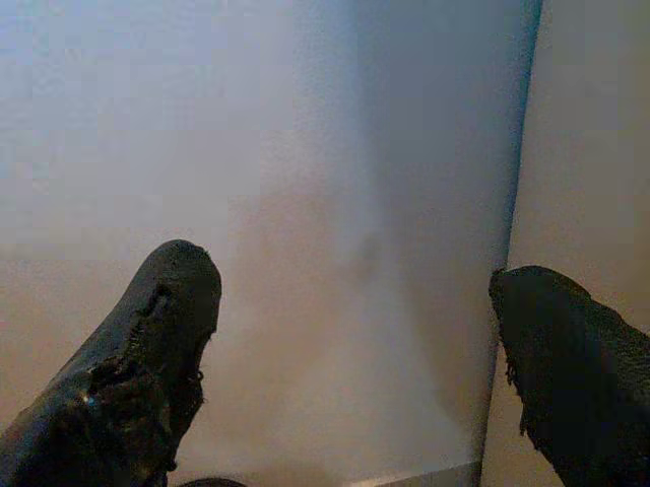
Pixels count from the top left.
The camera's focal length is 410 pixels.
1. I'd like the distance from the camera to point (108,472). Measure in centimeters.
Close to 5.9 cm.
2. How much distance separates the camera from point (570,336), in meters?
It's 0.074 m away.
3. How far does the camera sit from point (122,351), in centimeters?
Looks like 6.2 cm.
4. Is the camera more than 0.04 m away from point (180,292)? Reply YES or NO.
YES
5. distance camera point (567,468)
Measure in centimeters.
It's 7.4 cm away.
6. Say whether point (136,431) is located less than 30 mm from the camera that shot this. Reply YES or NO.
NO
